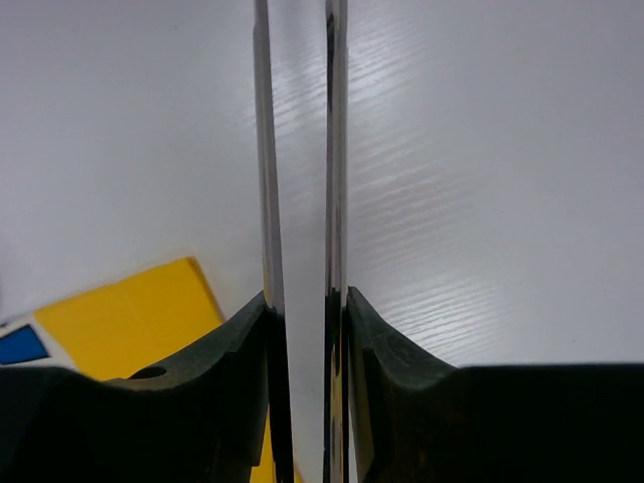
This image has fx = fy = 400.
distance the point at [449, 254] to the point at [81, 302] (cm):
20.5
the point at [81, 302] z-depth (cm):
22.0
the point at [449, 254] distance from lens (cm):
21.3
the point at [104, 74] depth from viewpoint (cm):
19.6
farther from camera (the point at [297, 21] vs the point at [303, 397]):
point at [303, 397]
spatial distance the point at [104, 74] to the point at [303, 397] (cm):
20.2
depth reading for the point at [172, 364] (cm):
7.9
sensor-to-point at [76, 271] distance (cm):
21.7
